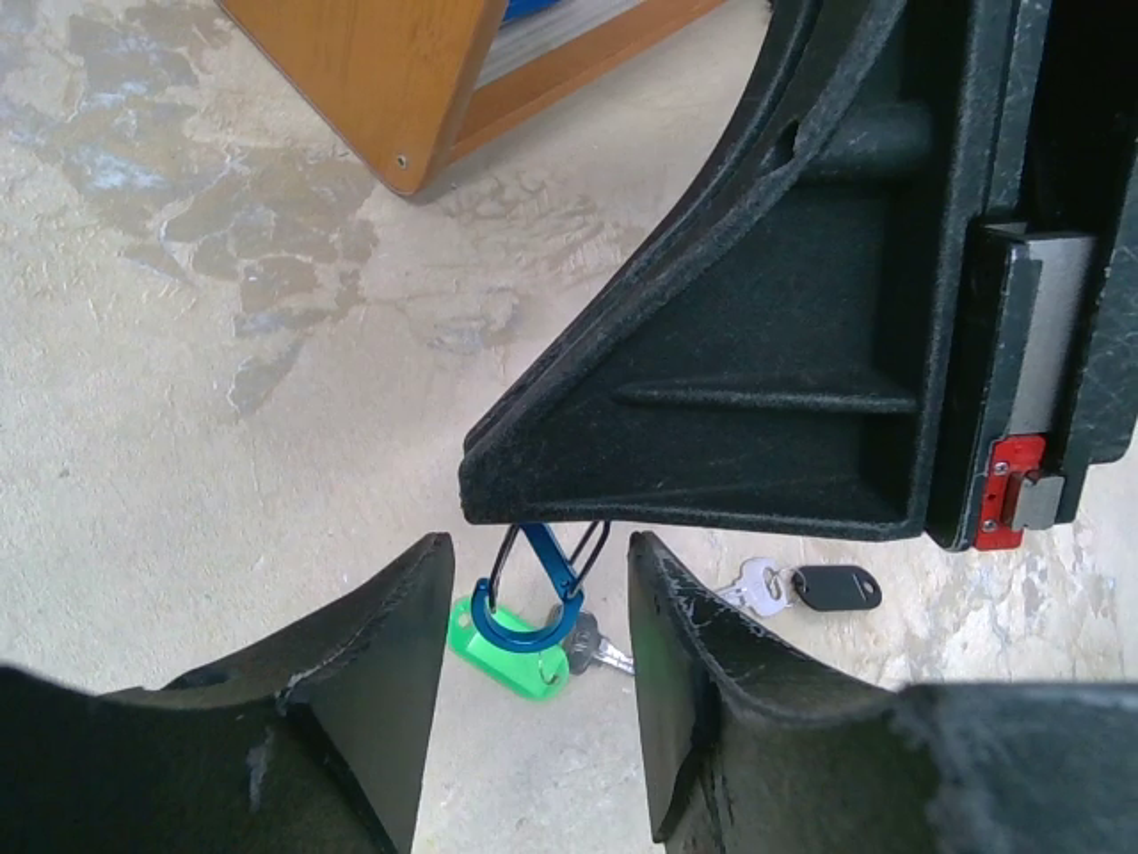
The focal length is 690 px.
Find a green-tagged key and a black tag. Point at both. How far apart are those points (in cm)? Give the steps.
Green-tagged key: pixel (536, 675), depth ≈ 24.7 cm
Black tag: pixel (827, 588), depth ≈ 31.2 cm
Gap across the image ≈ 12.9 cm
Depth gap = 31.2 - 24.7 = 6.5 cm
Straight-line distance = sqrt(gap across the image^2 + depth gap^2) = sqrt(12.9^2 + 6.5^2) = 14.4 cm
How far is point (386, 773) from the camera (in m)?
0.090
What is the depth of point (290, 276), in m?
0.258
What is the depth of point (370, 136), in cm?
26.9
